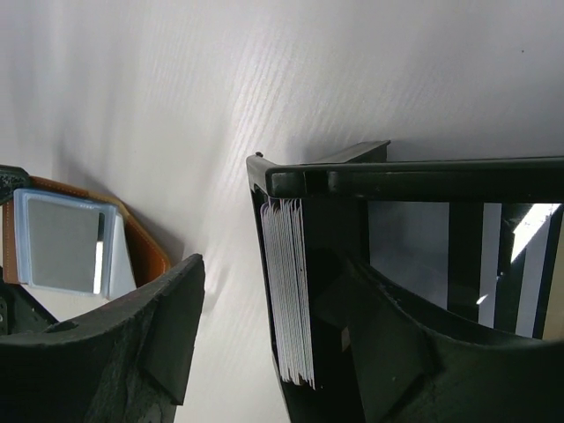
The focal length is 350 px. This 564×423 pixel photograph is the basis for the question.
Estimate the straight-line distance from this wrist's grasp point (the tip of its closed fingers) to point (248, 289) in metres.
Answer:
0.09

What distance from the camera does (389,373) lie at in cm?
8.8

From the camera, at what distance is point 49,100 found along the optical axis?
0.899 feet

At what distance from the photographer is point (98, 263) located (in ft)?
0.92

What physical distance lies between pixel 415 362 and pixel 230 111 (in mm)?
166

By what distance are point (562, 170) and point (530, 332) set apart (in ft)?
0.39

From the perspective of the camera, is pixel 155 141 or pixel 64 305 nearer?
pixel 155 141

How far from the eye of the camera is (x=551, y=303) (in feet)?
0.48

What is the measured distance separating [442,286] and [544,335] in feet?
0.15

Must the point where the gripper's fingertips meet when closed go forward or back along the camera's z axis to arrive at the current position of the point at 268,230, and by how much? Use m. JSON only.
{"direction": "back", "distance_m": 0.026}

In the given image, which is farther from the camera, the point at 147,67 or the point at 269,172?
the point at 147,67

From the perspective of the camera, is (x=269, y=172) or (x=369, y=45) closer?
(x=269, y=172)

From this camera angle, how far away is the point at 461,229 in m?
0.15

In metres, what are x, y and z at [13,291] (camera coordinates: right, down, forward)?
(-0.317, 0.091, 0.404)

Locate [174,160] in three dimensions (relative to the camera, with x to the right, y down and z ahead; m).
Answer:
(-0.072, -0.036, 0.230)

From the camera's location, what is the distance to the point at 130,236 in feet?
0.87

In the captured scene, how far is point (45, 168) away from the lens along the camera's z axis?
30.4cm

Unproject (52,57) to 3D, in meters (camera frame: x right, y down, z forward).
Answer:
(-0.174, -0.119, 0.259)

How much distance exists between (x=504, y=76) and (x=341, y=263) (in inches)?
3.86

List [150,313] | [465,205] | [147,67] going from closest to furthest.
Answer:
[150,313] < [465,205] < [147,67]

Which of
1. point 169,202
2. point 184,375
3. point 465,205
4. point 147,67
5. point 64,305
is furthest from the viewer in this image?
point 64,305

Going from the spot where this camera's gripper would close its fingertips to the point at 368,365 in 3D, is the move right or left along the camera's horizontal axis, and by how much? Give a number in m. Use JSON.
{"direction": "right", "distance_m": 0.031}

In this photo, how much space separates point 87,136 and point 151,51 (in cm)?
9.5

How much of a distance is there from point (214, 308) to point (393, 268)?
0.14 metres

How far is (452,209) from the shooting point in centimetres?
15.3

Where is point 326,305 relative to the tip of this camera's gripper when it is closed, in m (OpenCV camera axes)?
(0.020, 0.014, -0.019)

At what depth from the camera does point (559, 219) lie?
13.7 cm
